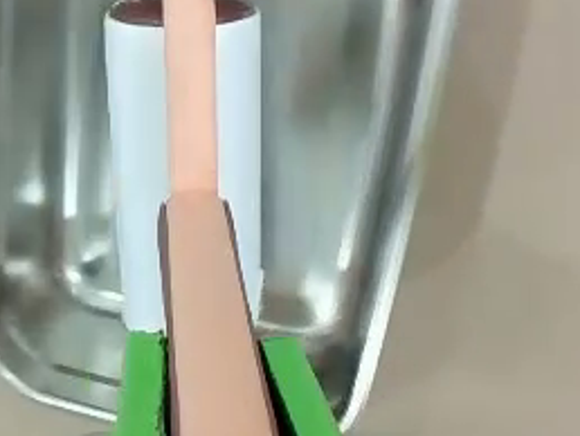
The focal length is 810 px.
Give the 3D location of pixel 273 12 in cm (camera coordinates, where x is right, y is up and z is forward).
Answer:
(-0.5, 6.4, 24.9)

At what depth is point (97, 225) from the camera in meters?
0.284

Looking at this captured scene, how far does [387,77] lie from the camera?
25.0cm

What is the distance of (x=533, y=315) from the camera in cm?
27.3

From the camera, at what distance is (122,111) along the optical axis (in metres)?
0.213

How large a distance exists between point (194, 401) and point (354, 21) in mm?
154

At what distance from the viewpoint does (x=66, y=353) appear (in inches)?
10.45

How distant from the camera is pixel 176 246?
166mm

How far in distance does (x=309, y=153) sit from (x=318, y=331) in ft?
0.207

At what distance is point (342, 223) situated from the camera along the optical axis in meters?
0.270

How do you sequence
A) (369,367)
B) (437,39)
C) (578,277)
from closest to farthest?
(437,39) → (369,367) → (578,277)

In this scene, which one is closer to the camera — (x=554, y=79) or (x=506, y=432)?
(x=554, y=79)

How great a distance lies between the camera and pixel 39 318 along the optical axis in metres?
0.266

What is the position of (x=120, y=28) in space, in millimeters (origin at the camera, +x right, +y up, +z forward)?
(-44, 50, 206)

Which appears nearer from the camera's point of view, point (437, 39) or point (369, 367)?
point (437, 39)

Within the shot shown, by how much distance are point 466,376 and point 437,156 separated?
0.083m

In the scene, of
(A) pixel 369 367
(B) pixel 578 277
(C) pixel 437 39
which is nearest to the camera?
(C) pixel 437 39

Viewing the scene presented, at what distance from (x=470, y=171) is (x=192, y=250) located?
0.125 metres

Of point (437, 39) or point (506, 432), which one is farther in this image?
point (506, 432)

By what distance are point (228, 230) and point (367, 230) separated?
103 millimetres

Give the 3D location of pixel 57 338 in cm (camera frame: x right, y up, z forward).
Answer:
(-7.9, -4.2, 26.8)

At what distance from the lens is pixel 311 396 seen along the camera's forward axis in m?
0.132

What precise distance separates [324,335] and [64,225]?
99 mm
